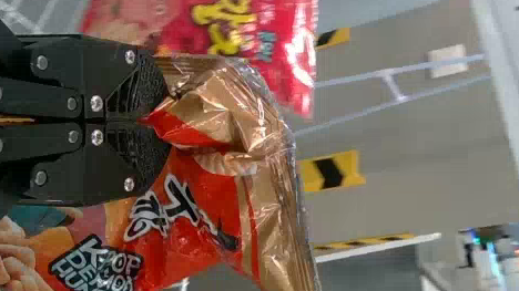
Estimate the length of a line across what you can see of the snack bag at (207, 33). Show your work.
Real span: about 21.3 cm
Opposite edges: (82, 25), (314, 40)
Span in pixels = sqrt((314 - 82)^2 + (40 - 25)^2) = 232 px
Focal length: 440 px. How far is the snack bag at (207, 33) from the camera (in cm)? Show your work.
Distance from the camera = focal length * real span / span in pixels = 440 * 21.3 / 232 = 40.4 cm
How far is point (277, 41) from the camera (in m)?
0.39
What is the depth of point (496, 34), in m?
0.32
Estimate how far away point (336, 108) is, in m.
1.69
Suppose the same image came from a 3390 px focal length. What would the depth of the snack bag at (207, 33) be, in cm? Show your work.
Distance from the camera = focal length * real span / span in pixels = 3390 * 21.3 / 232 = 311.2 cm
